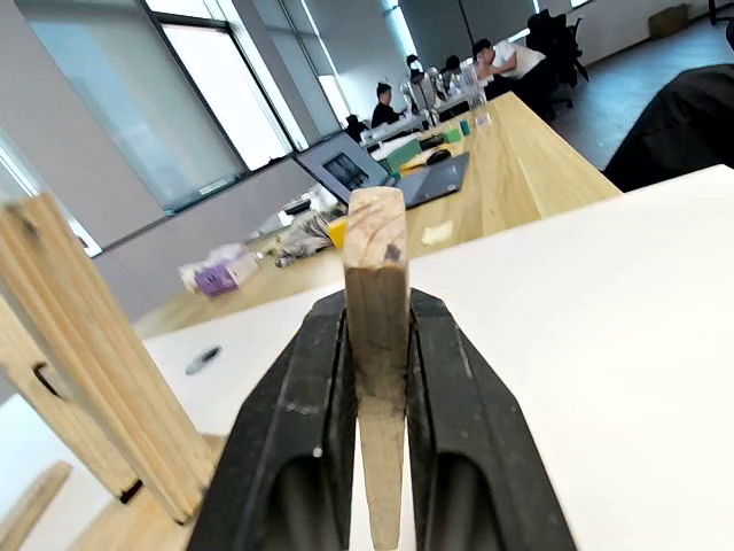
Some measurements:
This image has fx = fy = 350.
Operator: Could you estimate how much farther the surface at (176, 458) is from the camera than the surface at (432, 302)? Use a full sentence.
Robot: With the surface at (432, 302) set to zero depth, the surface at (176, 458) sits at 156 millimetres.
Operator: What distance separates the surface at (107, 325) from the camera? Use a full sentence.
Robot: The surface at (107, 325) appears at a camera distance of 208 millimetres.
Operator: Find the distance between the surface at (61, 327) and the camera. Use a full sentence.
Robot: Seen from the camera, the surface at (61, 327) lies at a depth of 189 millimetres.
